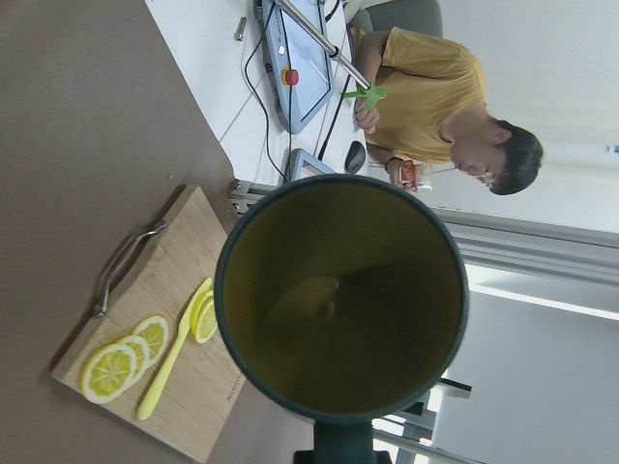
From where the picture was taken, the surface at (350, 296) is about 20.6 centimetres away.
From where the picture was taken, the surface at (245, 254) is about 15.8 centimetres away.
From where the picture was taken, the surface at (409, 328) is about 18.4 centimetres away.
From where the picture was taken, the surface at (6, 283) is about 34.5 centimetres away.
